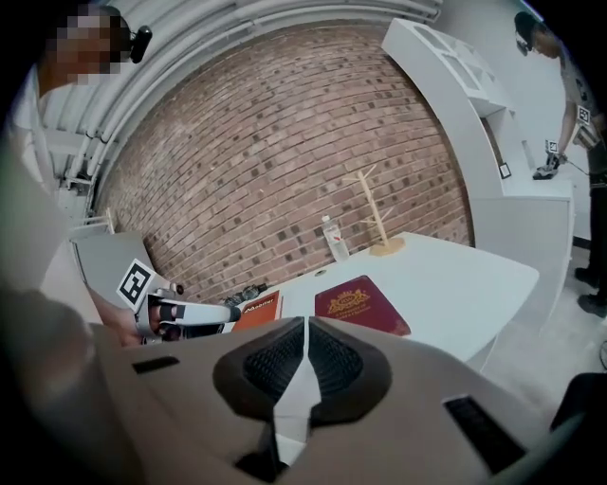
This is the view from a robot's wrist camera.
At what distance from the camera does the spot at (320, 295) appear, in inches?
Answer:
roughly 15.2 inches
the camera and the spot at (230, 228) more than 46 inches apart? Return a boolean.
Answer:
false
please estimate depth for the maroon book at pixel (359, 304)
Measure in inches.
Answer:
roughly 10.8 inches
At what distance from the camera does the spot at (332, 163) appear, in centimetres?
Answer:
roughly 63.3 centimetres
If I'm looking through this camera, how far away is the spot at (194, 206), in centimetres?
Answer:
roughly 70.3 centimetres
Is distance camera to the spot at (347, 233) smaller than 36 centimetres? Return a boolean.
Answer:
false
